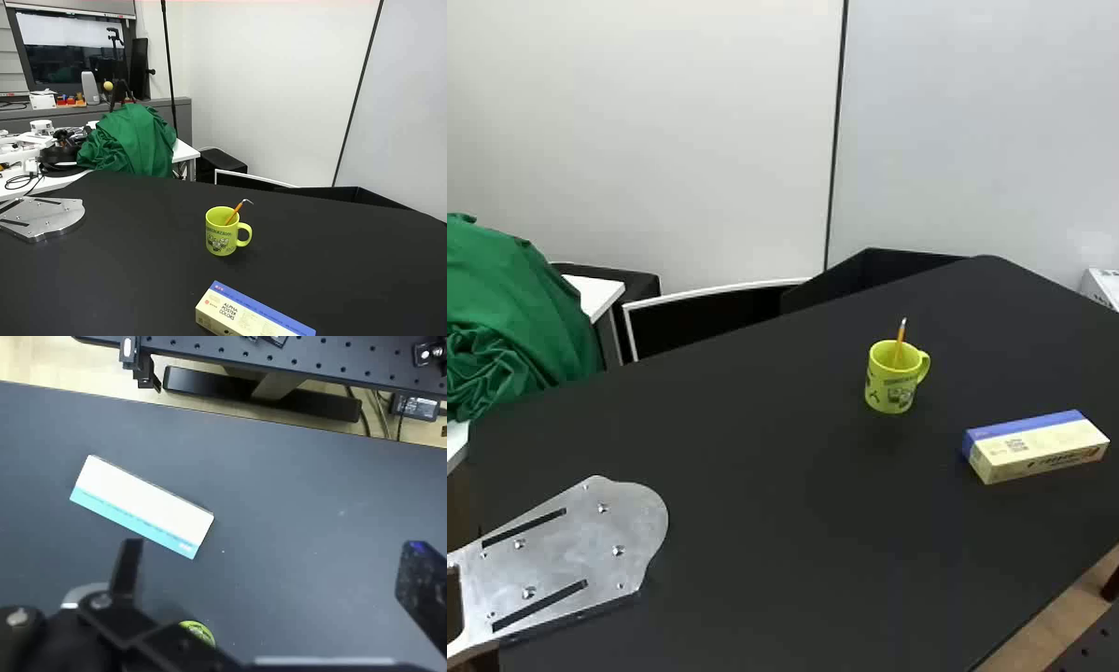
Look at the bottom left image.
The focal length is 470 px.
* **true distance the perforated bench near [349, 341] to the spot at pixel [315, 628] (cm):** 43
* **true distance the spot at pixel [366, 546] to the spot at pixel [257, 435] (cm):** 24
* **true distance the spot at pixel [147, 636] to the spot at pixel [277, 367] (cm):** 61
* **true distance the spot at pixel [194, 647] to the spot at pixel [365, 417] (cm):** 183
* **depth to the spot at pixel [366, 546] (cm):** 75
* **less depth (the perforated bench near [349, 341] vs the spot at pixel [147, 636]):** spot at pixel [147, 636]
